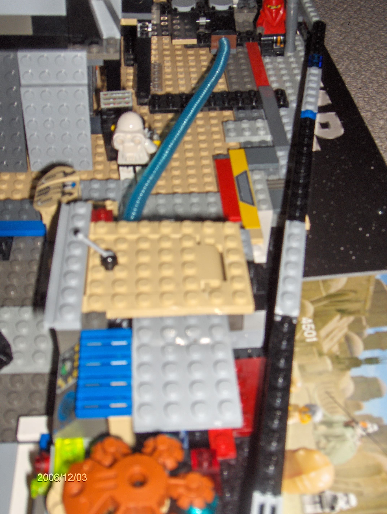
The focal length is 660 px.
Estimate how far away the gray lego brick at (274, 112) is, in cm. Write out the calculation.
Edges: (264, 86), (281, 146)
Physical size: about 3.5 cm
Apparent size = sqrt((281 - 264)^2 + (146 - 86)^2) = 62 px
Depth = focal length * physical size / apparent size = 660 * 3.5 / 62 = 37.3 cm
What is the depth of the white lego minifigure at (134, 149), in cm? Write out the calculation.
Edges: (120, 115), (133, 177)
Physical size: about 3.1 cm
Apparent size = sqrt((133 - 120)^2 + (177 - 115)^2) = 63 px
Depth = focal length * physical size / apparent size = 660 * 3.1 / 63 = 32.5 cm
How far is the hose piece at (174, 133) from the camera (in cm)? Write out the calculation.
Edges: (228, 42), (127, 220)
Physical size: about 10.5 cm
Apparent size = sqrt((228 - 127)^2 + (220 - 42)^2) = 205 px
Depth = focal length * physical size / apparent size = 660 * 10.5 / 205 = 33.8 cm
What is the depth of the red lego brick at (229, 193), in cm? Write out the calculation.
Edges: (222, 158), (233, 221)
Physical size: about 3.2 cm
Apparent size = sqrt((233 - 222)^2 + (221 - 158)^2) = 64 px
Depth = focal length * physical size / apparent size = 660 * 3.2 / 64 = 33.0 cm
